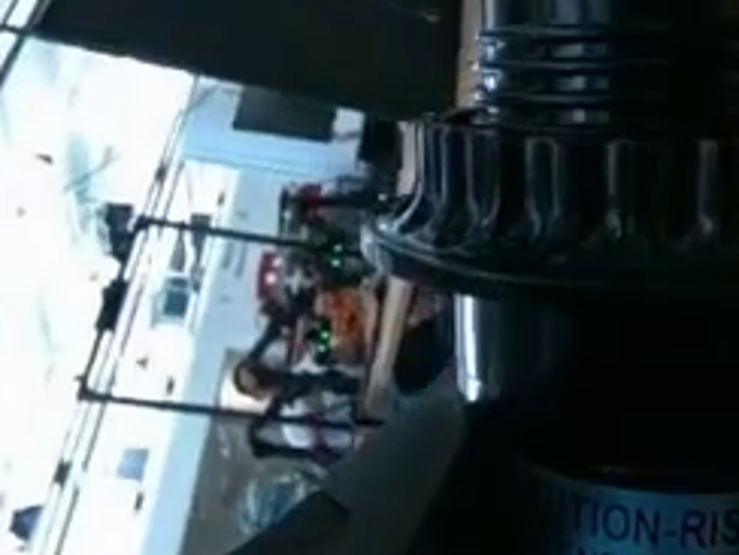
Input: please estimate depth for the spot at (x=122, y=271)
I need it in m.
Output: 4.92 m
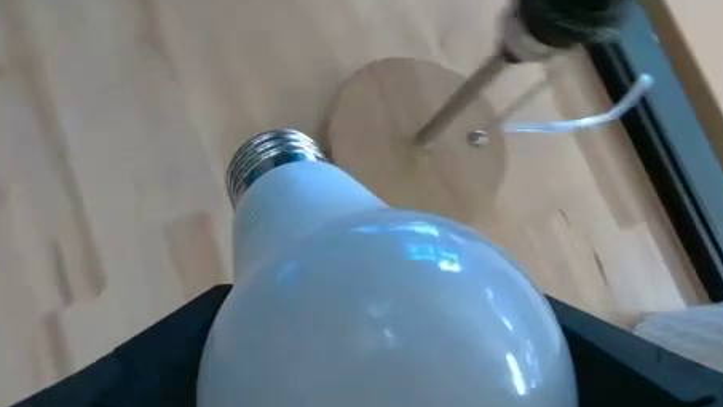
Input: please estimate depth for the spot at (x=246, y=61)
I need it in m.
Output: 0.40 m
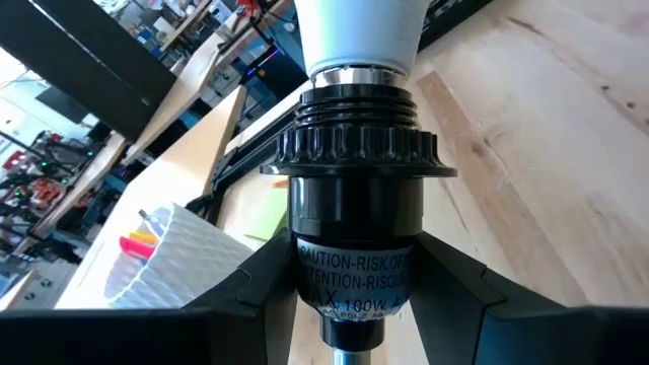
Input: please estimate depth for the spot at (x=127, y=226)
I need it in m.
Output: 1.00 m
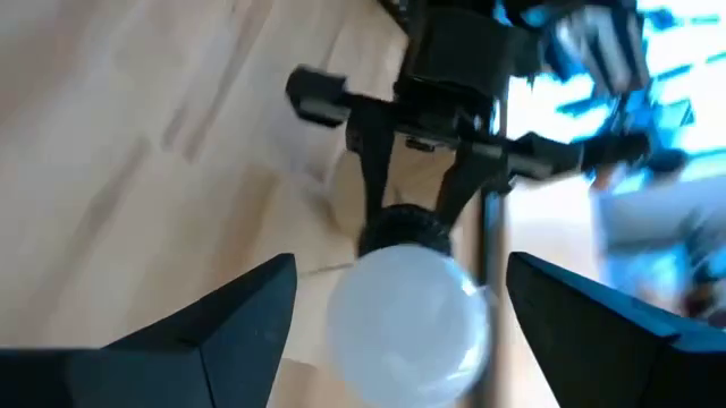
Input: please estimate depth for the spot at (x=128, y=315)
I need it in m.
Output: 0.25 m
